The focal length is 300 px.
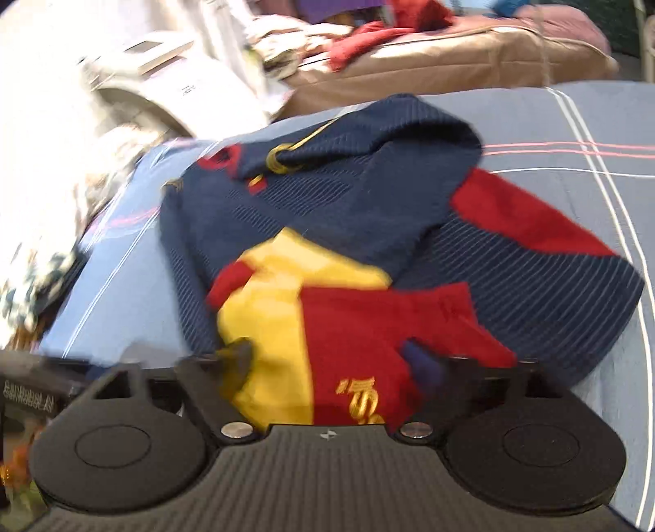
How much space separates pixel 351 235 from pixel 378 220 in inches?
1.00

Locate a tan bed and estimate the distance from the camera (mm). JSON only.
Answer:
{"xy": [450, 66], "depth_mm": 768}

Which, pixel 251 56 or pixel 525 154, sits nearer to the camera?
pixel 525 154

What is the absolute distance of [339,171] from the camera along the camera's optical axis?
1.018 ft

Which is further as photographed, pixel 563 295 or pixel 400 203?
pixel 400 203

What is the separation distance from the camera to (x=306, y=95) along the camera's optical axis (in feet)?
3.485

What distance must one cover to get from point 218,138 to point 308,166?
69.3 cm

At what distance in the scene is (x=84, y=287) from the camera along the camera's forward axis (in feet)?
1.414

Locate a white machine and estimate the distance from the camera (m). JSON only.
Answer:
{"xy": [164, 61], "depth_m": 0.763}

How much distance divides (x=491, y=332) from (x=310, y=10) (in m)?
2.205

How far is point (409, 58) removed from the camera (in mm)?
804

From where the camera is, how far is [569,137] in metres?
0.220

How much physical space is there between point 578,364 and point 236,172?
1.412ft

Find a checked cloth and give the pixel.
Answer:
(45,282)

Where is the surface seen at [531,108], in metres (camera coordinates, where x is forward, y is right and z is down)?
(0.273, 0.244, -0.191)

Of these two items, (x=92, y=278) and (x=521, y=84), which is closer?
(x=92, y=278)

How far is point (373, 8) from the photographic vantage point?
1.486 metres

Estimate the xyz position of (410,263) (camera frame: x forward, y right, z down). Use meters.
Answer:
(0.207, 0.055, -0.001)

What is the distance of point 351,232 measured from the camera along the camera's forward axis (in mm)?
234

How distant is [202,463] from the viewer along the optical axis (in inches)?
1.72
